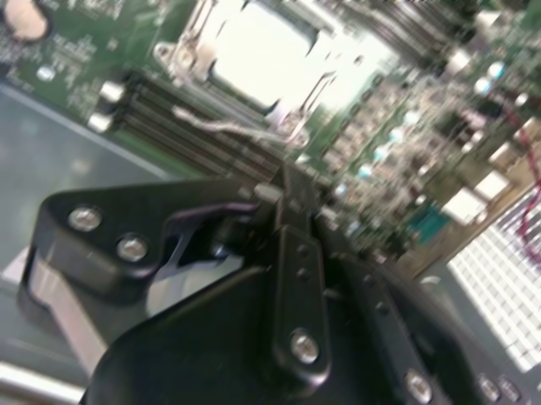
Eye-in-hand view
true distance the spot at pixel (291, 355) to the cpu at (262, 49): 16.2cm
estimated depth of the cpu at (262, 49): 18.0cm
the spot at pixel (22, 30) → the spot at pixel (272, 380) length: 21.6cm
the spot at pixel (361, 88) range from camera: 19.7cm
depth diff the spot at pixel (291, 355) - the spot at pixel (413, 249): -17.7cm
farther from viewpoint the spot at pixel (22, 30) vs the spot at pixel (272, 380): the spot at pixel (22, 30)
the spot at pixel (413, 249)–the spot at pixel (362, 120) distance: 10.2cm
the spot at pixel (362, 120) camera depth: 20.0cm
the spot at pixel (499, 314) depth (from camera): 17.2cm
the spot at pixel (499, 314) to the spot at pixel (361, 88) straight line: 14.4cm
